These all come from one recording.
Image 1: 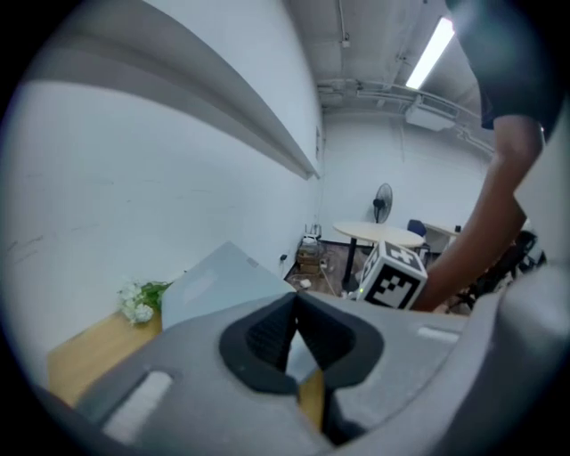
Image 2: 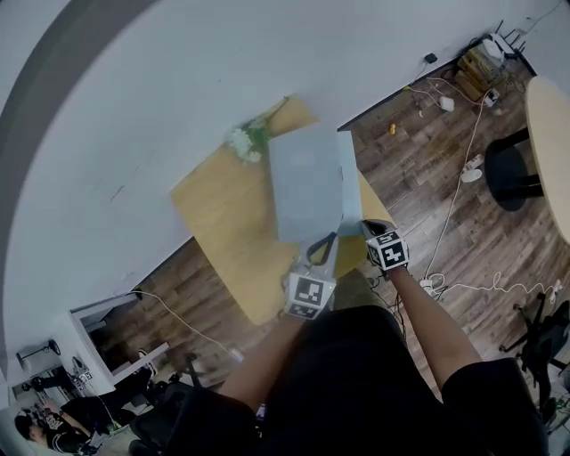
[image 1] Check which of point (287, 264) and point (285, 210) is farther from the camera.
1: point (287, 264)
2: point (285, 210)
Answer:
1: point (287, 264)
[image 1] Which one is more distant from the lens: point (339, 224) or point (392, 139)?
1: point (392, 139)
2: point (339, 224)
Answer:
1: point (392, 139)
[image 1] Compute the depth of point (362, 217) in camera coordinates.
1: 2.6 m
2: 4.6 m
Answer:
1: 2.6 m
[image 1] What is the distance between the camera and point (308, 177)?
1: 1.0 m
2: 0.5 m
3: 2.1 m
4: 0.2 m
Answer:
3: 2.1 m
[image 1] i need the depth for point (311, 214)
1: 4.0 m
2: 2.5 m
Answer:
2: 2.5 m
